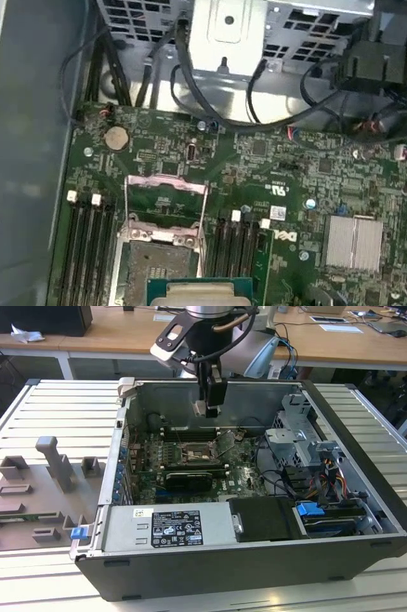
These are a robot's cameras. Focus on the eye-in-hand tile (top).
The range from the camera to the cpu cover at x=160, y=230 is 0.300 m.
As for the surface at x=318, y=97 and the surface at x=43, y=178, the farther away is the surface at x=318, y=97.
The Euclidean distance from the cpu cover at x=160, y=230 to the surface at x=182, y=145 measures 0.075 m.
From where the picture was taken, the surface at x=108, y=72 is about 0.343 m away.
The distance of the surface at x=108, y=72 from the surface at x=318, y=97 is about 0.194 m.
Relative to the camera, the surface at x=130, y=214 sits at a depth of 0.309 m.
